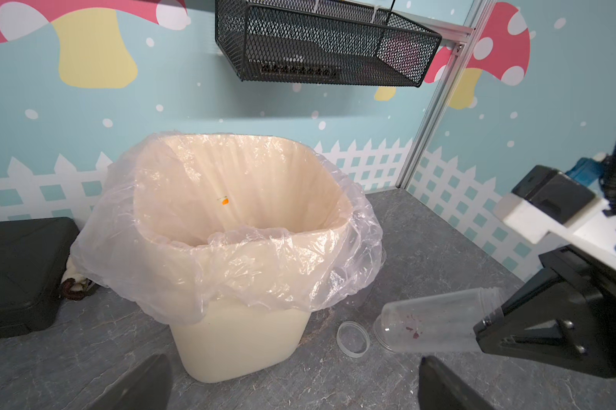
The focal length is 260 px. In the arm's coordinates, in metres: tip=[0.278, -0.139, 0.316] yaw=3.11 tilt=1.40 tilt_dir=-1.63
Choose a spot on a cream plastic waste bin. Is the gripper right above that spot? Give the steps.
Cream plastic waste bin: pixel (239, 344)
Going straight down, the gripper lands: below the picture
Offset right in the picture: about -0.035 m
Offset up in the picture: about 0.110 m
Picture right, in the arm's axes = (cos(yaw), sin(yaw)) = (cos(3.11), sin(3.11)) = (-1.000, 0.032)
Picture up, in the arm's axes = (-sin(yaw), cos(yaw)) = (-0.032, -1.000)
Move = offset right * picture right + offset up * picture up = -0.035 * (-1.000, 0.032) + 0.110 * (-0.032, -1.000) = (0.031, -0.111) m
Goal = tip + move = (0.278, -0.139) + (0.031, -0.111) = (0.309, -0.250) m
Distance to move = sqrt(0.031^2 + (-0.111)^2) = 0.115 m
Lined up (within 0.02 m)? 0.115 >= 0.02, so no
